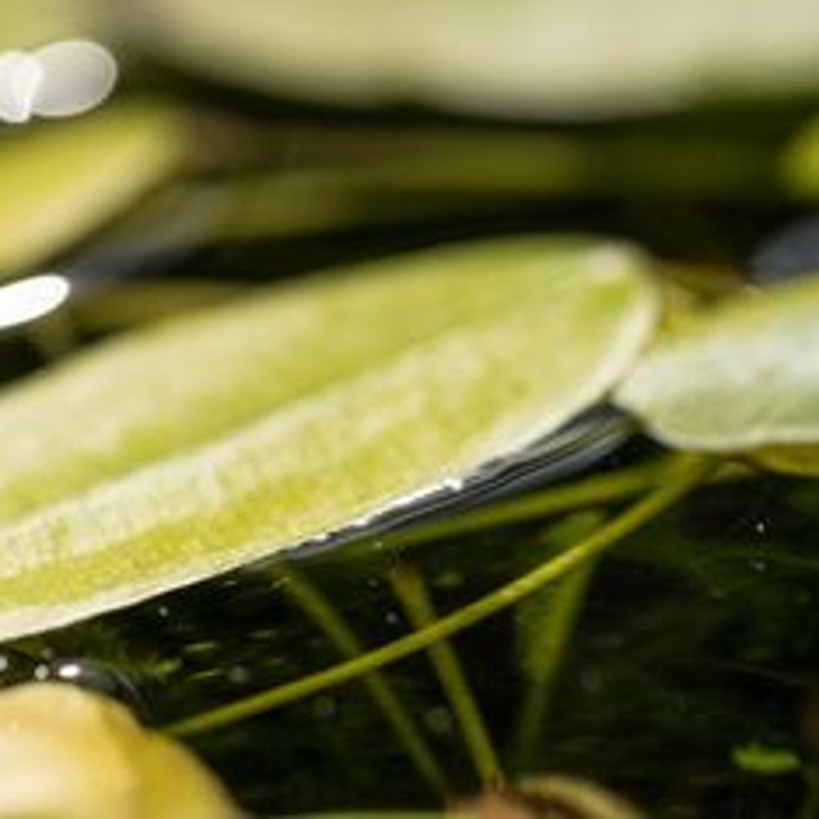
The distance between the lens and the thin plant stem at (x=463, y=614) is 13.5 cm.
